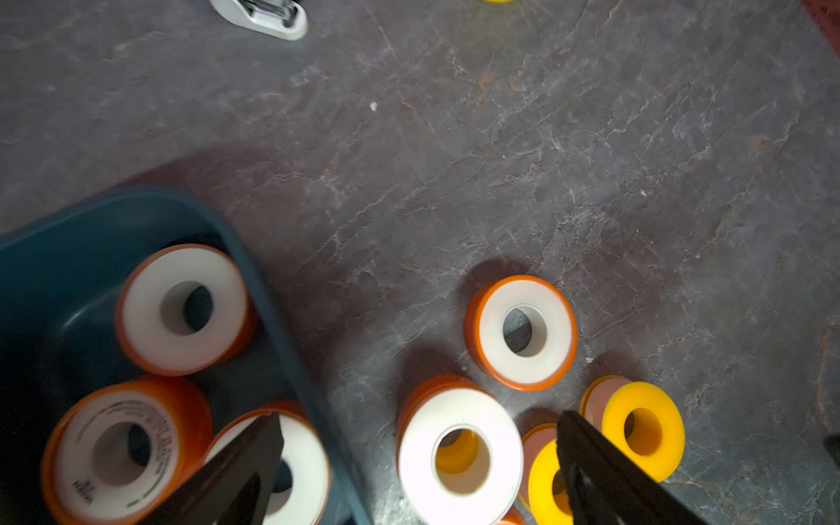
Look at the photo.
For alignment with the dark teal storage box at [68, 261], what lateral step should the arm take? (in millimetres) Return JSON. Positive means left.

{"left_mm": 186}

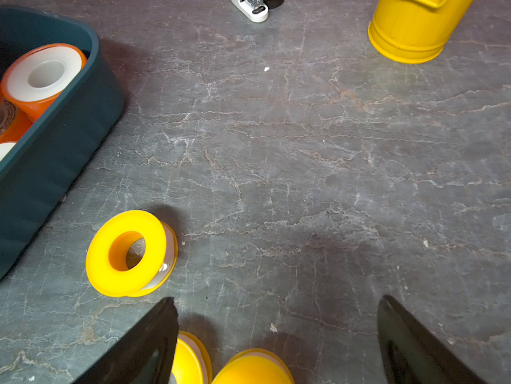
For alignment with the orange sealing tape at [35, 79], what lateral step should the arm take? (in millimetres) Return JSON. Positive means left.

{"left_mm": 217}

